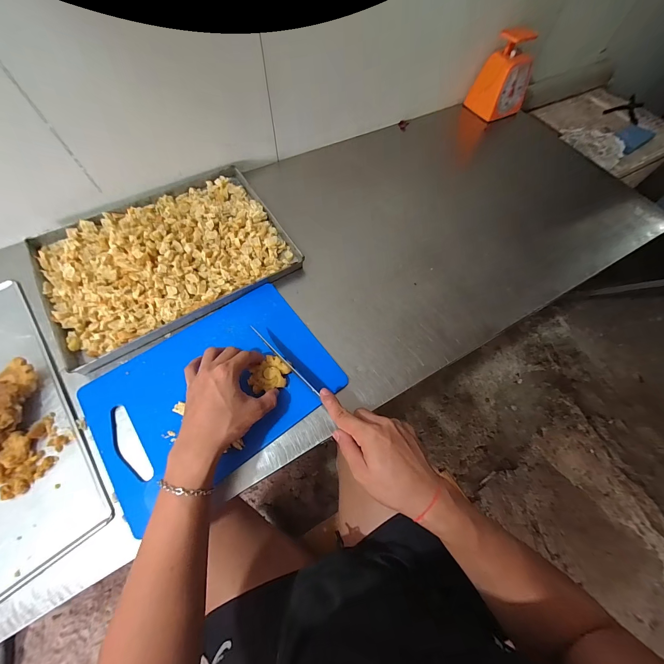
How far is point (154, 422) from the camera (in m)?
0.440
